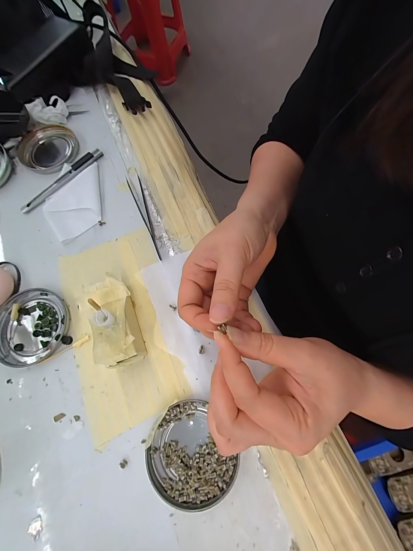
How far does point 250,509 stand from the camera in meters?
0.191

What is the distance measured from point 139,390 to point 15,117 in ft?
1.307

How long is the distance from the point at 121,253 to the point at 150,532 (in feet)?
0.845

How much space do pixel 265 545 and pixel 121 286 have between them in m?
0.247

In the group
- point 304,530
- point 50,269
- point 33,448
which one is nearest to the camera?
point 304,530

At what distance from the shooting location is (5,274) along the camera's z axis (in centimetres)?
25.7

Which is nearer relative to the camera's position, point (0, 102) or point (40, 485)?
point (40, 485)

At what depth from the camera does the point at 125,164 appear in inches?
12.17

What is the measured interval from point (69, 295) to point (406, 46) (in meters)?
0.336

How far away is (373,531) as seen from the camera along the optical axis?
0.594ft

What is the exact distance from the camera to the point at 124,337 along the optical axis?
0.667 ft

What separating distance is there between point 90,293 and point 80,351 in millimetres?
66

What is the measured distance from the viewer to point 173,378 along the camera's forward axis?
22.4 centimetres

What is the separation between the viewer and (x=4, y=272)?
10.19 inches

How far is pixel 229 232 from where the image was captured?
18.7cm

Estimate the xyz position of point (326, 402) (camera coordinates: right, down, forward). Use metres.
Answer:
(0.076, 0.080, 0.145)

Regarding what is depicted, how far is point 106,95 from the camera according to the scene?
1.154 feet

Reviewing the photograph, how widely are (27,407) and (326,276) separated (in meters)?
0.320

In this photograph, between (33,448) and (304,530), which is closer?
(304,530)

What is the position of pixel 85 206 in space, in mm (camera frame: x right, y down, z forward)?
(-152, -86, 285)

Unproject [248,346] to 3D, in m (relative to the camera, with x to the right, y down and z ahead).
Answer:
(0.027, 0.047, 0.149)

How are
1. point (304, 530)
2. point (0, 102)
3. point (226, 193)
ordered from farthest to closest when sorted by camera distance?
point (226, 193)
point (0, 102)
point (304, 530)

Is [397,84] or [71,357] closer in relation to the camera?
[397,84]
